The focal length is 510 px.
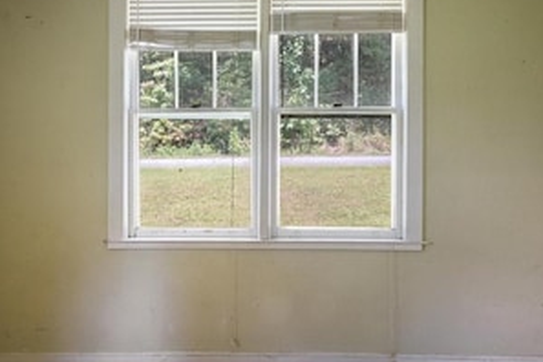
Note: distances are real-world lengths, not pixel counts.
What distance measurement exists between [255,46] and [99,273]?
1.62 m

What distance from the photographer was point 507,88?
2.96m

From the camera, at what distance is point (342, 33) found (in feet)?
9.70

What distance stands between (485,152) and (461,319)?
97cm

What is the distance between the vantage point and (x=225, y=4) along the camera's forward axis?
292 cm

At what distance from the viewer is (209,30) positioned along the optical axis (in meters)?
2.93

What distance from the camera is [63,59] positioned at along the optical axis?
2928mm

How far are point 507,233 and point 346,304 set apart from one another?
1.02 metres

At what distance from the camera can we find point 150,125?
10.1ft

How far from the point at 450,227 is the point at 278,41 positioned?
1482mm

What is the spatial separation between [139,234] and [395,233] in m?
1.52

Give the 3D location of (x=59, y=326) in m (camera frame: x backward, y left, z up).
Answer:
(-3.13, 1.24, -0.82)

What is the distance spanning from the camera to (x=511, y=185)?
9.96ft

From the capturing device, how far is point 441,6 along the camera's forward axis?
2.90 meters

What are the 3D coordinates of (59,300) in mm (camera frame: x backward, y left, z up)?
(-3112, 1244, -673)

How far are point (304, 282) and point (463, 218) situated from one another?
1.00 m

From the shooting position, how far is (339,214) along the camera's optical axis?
316 cm

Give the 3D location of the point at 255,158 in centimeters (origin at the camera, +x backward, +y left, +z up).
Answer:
(-308, 10, 16)
